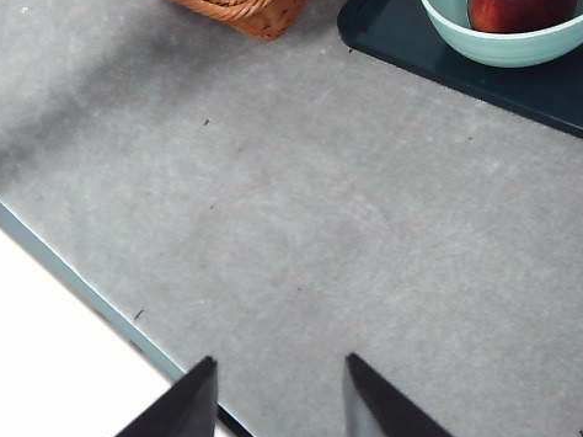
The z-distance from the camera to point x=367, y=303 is 33.0 centimetres.
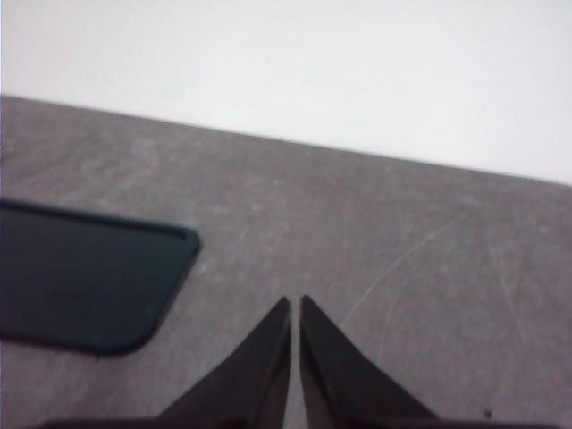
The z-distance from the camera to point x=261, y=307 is 32.8 centimetres.
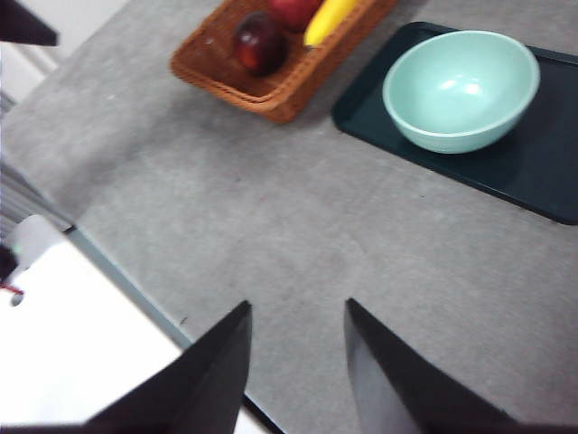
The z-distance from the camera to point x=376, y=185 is 39.0 centimetres.
